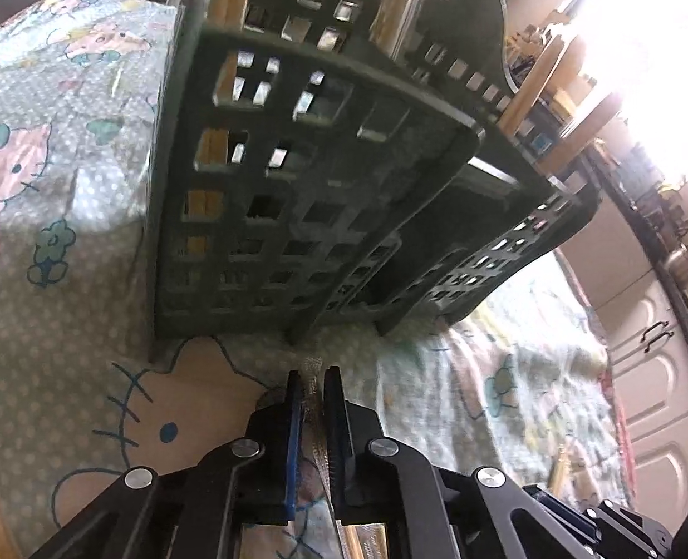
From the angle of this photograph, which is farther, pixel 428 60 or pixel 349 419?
pixel 428 60

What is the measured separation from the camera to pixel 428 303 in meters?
0.168

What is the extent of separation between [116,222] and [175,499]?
0.114m

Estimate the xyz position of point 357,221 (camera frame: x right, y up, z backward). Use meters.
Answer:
(0.004, 0.015, -0.087)

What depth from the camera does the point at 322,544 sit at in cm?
9.4

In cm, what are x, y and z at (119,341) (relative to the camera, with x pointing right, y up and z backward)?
(-7.6, -2.0, -9.8)

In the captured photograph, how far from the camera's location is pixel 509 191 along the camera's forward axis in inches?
3.78

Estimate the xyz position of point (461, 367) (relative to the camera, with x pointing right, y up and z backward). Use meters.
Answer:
(0.064, -0.046, -0.174)

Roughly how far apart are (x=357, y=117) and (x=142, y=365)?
0.327 ft

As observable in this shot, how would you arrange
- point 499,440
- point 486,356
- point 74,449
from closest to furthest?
point 74,449 → point 499,440 → point 486,356

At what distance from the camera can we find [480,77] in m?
0.136

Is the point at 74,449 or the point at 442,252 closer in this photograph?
the point at 74,449

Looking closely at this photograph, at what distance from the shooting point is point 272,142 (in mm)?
57

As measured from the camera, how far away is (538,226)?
13.1 cm

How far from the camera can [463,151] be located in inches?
2.78

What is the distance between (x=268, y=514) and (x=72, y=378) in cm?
7.7

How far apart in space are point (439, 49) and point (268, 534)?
0.196 metres

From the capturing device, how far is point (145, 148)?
0.153m

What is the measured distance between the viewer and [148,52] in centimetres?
21.8

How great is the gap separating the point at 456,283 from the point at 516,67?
156.8 cm

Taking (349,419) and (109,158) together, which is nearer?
(349,419)

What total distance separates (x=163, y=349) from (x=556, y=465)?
254 millimetres

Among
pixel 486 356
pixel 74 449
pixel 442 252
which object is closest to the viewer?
pixel 74 449
